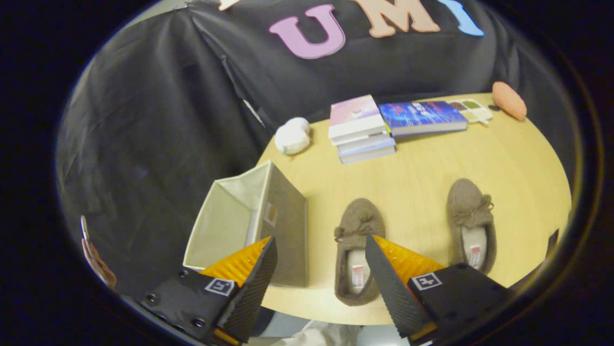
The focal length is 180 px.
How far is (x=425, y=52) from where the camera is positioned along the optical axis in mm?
470

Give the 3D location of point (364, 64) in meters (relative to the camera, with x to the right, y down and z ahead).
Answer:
(0.245, -0.556, 0.626)

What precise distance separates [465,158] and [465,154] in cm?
2.0

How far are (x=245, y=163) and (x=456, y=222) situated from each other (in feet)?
2.97

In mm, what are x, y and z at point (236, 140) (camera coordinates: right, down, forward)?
(-360, -184, 843)

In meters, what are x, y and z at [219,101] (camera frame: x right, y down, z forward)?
(-0.432, -0.390, 0.734)

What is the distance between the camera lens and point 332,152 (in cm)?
57.6

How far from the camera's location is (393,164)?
41.6 centimetres

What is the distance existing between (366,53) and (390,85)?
21.0 centimetres

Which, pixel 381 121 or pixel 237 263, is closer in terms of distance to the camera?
pixel 237 263

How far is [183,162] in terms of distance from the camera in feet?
1.82

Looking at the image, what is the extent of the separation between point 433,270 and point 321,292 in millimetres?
270

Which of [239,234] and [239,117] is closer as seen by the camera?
[239,234]

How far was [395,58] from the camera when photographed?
0.55 m

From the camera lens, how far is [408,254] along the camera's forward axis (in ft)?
0.30

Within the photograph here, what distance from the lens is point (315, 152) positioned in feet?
2.04

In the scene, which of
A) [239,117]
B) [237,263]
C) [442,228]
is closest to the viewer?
[237,263]

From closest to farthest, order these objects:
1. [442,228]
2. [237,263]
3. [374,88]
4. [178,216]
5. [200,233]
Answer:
[237,263] < [442,228] < [200,233] < [178,216] < [374,88]

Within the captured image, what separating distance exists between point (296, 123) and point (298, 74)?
33.4 centimetres

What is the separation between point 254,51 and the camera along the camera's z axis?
65.8 cm

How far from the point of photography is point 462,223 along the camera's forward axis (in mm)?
193

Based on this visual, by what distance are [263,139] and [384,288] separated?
1.03 m

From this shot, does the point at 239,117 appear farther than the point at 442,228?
Yes
